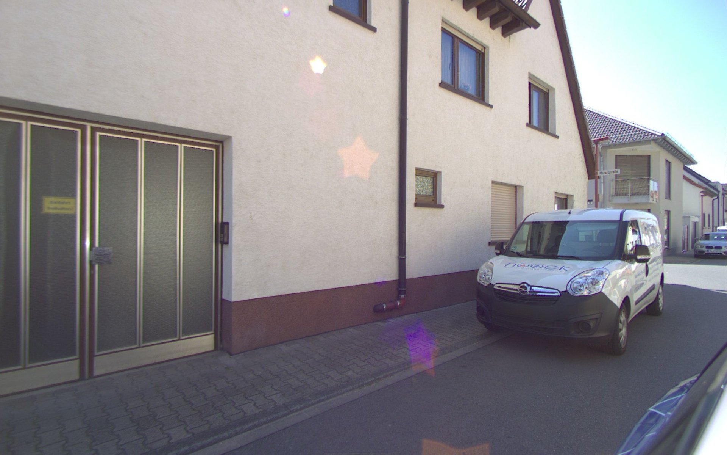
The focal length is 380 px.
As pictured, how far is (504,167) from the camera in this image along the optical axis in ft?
28.5

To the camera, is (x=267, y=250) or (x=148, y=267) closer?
(x=148, y=267)

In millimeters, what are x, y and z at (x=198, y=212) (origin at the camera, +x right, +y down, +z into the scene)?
(-1858, -118, 4364)

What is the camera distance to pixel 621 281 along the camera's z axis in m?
4.40

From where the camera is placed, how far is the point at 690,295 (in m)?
8.38

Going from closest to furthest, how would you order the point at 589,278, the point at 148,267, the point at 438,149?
the point at 148,267 < the point at 589,278 < the point at 438,149

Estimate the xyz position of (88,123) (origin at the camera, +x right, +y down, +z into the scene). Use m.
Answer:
(-2.65, -0.93, 3.68)

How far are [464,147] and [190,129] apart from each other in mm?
5225

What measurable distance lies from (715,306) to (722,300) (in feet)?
2.95

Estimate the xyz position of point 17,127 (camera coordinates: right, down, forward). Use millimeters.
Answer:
(-3034, -822, 3349)

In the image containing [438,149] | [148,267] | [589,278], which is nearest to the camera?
[148,267]

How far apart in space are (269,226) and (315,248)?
77 centimetres

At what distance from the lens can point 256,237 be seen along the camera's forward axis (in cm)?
458

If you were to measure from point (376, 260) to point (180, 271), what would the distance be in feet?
9.45

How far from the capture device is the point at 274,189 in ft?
15.6

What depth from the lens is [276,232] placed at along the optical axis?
476 centimetres

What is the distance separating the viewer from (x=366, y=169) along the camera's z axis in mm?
5803

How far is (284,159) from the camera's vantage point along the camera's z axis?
15.9ft

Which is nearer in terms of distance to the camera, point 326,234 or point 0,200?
point 0,200

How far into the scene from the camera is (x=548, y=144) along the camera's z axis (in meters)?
10.2

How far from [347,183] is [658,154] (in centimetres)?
2252

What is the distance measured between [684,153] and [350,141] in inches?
1040

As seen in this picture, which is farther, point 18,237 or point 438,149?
point 438,149
